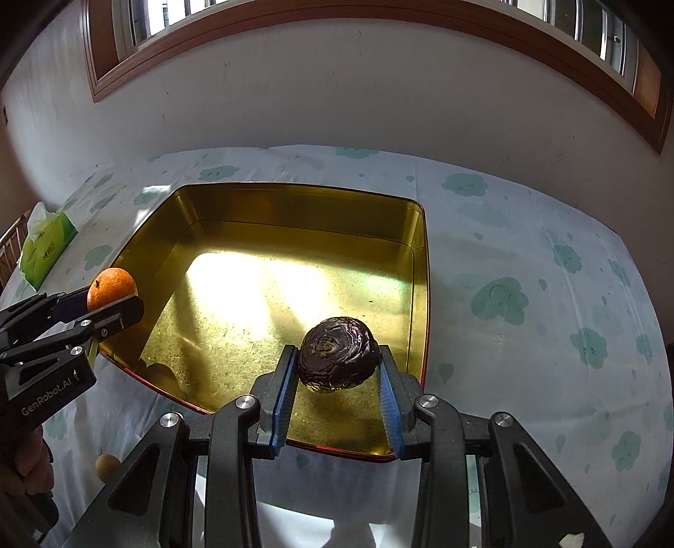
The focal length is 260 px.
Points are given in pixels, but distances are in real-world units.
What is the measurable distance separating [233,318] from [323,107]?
1.375 ft

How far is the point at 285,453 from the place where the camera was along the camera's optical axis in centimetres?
12.8

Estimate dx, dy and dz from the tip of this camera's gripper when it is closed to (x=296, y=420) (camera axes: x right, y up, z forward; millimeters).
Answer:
(-25, -44, 12)

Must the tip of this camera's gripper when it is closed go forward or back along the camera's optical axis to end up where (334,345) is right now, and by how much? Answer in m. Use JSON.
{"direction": "back", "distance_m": 0.023}

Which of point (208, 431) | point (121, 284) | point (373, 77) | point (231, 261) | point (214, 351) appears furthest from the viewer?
point (373, 77)

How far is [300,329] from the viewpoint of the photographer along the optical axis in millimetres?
179

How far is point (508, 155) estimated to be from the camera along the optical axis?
367 millimetres

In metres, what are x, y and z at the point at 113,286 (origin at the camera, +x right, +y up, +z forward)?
(-0.142, 0.000, 0.121)

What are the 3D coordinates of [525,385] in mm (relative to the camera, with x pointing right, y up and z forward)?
(141, -73, 144)

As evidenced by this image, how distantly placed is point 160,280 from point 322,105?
406mm

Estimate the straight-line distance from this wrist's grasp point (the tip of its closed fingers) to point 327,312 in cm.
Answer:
6.0

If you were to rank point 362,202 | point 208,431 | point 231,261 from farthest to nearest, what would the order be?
point 231,261 > point 362,202 > point 208,431

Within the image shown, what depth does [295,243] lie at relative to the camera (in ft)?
0.745

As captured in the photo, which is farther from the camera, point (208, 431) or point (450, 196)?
point (450, 196)

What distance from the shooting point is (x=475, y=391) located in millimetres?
147

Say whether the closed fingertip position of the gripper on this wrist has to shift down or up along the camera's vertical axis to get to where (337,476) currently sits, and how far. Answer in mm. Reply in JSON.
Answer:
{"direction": "down", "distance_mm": 72}

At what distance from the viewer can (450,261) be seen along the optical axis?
0.705ft

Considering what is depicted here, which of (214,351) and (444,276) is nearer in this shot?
(214,351)

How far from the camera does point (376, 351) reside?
10.5 cm

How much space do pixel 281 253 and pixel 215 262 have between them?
0.063m

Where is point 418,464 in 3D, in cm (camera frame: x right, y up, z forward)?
(4.9, -10.5, 12.2)

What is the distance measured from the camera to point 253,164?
0.327 metres

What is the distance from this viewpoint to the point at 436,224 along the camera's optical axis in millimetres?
243

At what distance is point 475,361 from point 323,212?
163 millimetres

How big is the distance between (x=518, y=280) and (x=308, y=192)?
20.5 centimetres

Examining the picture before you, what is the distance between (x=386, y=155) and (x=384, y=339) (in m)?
0.271

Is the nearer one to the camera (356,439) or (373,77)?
(356,439)
